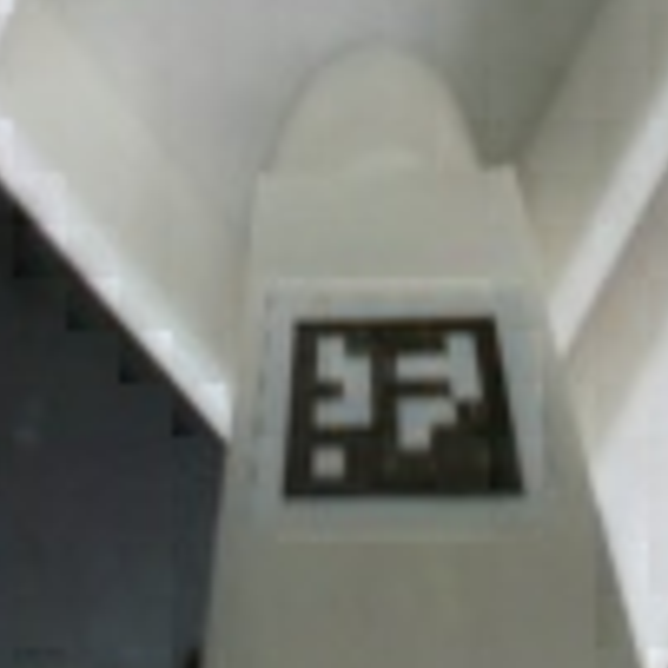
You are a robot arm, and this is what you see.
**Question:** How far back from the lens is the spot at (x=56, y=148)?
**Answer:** 12.7 centimeters

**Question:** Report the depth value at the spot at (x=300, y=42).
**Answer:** 14.7 centimeters

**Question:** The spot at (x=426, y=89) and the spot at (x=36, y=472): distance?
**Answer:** 6.9 centimeters

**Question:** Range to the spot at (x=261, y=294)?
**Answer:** 9.6 centimeters

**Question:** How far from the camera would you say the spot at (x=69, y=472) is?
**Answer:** 16.3 centimeters

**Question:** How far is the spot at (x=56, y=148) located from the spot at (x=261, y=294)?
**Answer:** 4.2 centimeters

